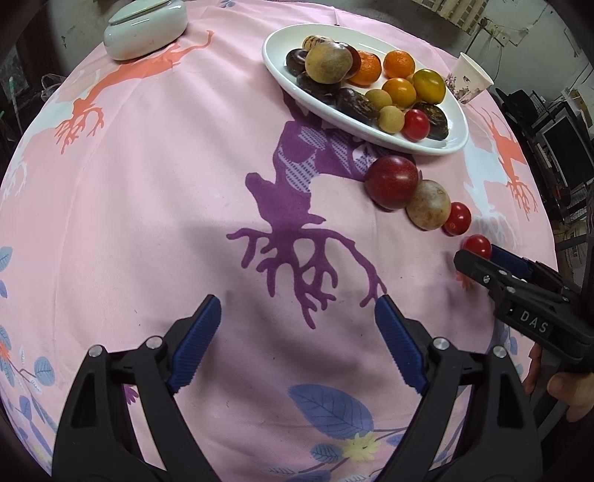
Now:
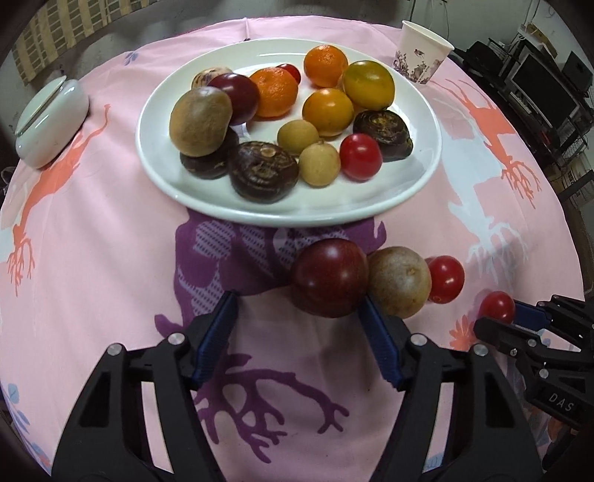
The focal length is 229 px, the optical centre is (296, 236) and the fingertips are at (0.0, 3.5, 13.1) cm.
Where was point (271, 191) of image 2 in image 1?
[365, 118]
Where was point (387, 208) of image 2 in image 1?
[431, 153]
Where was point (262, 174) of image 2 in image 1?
[362, 106]
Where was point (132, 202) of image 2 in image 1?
[242, 97]
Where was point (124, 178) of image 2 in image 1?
[235, 81]
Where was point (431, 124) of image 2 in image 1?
[463, 126]
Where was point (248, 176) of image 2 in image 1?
[354, 104]
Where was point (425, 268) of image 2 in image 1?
[448, 197]
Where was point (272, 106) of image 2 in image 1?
[363, 76]
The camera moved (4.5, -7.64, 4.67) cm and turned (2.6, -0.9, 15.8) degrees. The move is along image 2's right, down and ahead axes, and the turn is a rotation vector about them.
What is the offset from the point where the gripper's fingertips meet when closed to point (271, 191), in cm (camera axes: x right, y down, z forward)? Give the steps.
In image 1: (365, 118)
Lens distortion: too large to triangulate
Depth ≈ 12.1 cm
Right of the camera = (x - centre x) · depth / focal length = (271 - 296) · 12.1 / 229 = -1.3 cm
Down from the camera = (y - centre y) · depth / focal length = (191 - 236) · 12.1 / 229 = -2.4 cm
From the fingertips = (right, down, depth) - fingertips = (-1.3, -2.4, 12.1) - (0.0, 3.5, 13.1) = (-1.3, -5.9, -1.0) cm
Between the fingers? no
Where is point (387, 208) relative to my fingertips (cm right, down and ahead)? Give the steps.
In image 1: (431, 153)
Lens distortion: too large to triangulate
Depth ≈ 11.4 cm
Right of the camera ≈ 4.8 cm
Down from the camera ≈ -1.5 cm
From the fingertips = (right, down, depth) - fingertips = (4.8, -1.5, 11.4) - (0.0, 3.5, 13.1) = (4.8, -5.0, -1.7) cm
Between the fingers? no
